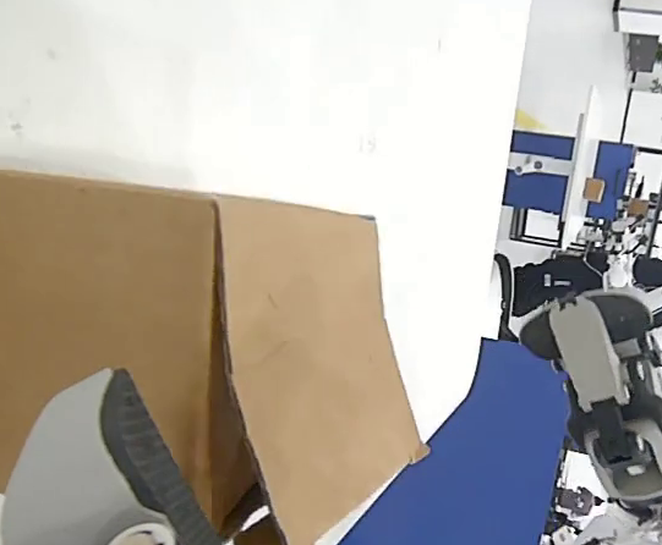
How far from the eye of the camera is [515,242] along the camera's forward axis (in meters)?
4.020

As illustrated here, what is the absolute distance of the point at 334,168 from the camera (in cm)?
34.8

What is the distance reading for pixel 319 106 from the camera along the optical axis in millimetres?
323

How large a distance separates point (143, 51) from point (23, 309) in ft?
0.333

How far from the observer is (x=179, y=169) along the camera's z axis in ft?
0.790

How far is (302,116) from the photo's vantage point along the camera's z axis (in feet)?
1.017

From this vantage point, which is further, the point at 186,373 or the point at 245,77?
the point at 245,77

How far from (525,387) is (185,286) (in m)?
1.095

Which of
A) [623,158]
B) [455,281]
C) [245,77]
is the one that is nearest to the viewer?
[245,77]

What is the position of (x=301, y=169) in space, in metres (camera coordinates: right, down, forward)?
(-0.013, -0.050, 0.316)

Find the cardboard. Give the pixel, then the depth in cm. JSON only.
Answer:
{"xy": [107, 312], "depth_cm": 15.0}

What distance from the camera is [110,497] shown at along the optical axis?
0.287 ft

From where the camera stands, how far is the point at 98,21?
20.3 centimetres

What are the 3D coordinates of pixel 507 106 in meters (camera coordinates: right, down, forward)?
(0.197, -0.187, 0.676)

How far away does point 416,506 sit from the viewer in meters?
1.145

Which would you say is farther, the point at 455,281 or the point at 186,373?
the point at 455,281

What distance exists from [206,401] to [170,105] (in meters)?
0.128

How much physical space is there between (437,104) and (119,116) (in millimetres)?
315
